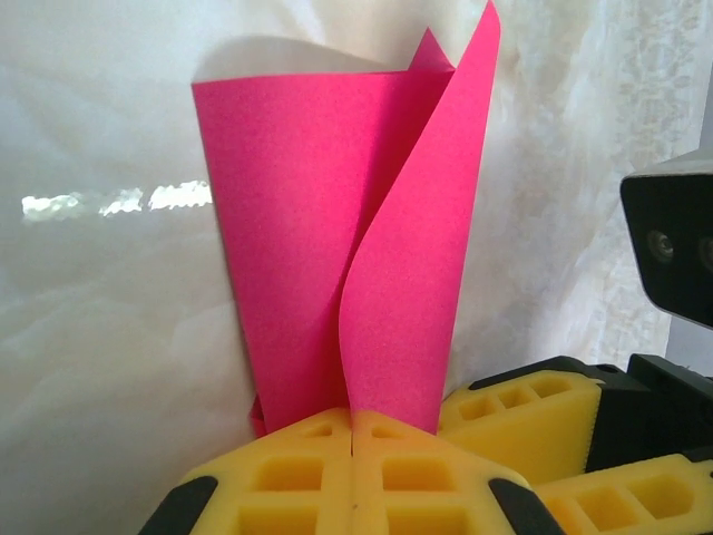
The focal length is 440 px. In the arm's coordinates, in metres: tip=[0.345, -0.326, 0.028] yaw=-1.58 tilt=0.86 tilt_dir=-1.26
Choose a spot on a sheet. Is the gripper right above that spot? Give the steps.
Sheet: at (412, 256)
Where the gripper would land: (318, 413)
Gap right in the picture ≈ 0.015 m
Gap up in the picture ≈ 0.036 m
Picture right, in the arm's axes = (cos(yaw), sin(yaw)) = (cos(-1.58), sin(-1.58)) = (-0.009, -1.000)
Picture up, in the arm's axes = (-sin(yaw), cos(yaw)) = (1.000, -0.009)
Move = gap right * picture right + gap up * picture up = 0.015 * (-0.009, -1.000) + 0.036 * (1.000, -0.009) = (0.036, -0.015) m
Goal = tip + move = (0.345, -0.326) + (0.036, -0.015) = (0.381, -0.341) m
Distance to move = sqrt(0.036^2 + (-0.015)^2) = 0.039 m
Lined up (within 0.02 m)? 0.039 >= 0.02, so no
